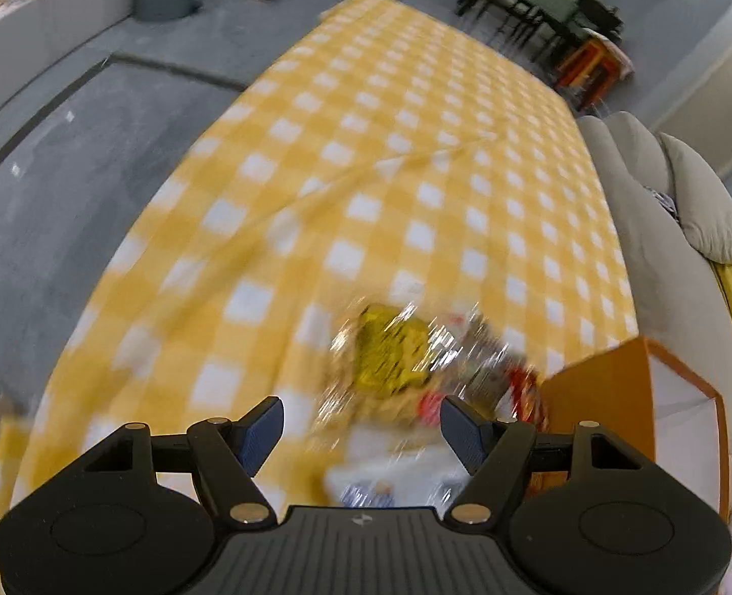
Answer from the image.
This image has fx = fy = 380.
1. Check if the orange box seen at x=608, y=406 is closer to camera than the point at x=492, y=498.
No
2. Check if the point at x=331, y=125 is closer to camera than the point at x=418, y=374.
No
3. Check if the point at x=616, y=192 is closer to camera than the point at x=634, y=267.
No
